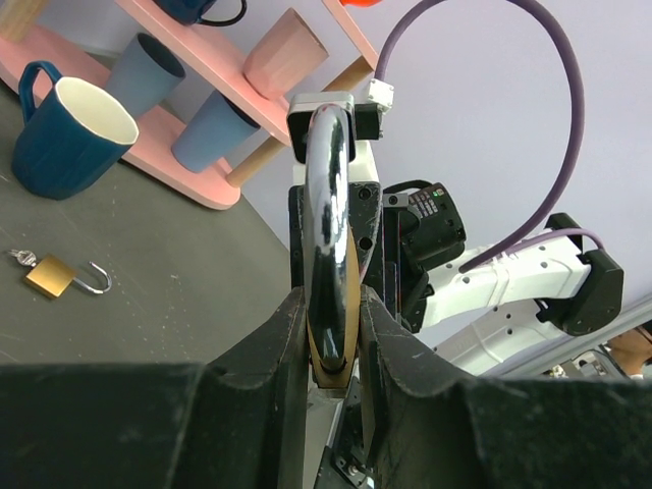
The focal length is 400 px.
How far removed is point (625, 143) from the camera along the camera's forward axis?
2.298ft

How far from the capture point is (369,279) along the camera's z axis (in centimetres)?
24.8

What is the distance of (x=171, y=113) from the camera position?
747mm

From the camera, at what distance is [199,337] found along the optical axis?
1.594ft

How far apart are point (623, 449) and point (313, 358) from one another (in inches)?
3.10

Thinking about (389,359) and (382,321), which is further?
(382,321)

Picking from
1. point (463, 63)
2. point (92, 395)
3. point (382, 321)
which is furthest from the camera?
point (463, 63)

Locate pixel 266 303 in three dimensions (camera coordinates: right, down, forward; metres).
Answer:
(-0.105, 0.094, 0.646)

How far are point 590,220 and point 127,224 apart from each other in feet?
2.609

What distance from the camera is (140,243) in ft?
1.631

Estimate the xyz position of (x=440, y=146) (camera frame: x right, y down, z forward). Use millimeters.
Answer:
(209, -189, 760)

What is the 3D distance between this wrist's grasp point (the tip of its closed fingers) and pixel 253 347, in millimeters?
64

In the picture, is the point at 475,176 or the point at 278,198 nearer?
the point at 475,176

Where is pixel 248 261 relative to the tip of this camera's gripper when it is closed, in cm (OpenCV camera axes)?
(-14.2, 0.8, 52.7)

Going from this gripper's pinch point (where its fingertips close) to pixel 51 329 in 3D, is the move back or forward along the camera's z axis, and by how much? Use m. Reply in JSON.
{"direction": "forward", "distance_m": 0.200}

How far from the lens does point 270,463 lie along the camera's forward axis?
6.8cm

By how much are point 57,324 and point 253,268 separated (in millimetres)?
341

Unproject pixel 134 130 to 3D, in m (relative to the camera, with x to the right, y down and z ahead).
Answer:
(-0.213, -0.124, 0.429)

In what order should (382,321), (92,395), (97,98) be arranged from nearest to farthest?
(92,395)
(382,321)
(97,98)

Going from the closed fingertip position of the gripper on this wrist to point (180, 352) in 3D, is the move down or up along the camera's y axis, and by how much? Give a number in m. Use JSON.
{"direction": "down", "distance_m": 0.103}

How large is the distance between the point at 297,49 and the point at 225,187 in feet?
0.890

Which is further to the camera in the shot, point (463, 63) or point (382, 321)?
point (463, 63)

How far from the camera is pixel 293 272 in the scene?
10.42 inches

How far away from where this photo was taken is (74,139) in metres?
0.372

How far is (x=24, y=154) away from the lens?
39.1cm

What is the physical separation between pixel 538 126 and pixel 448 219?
1.717 feet
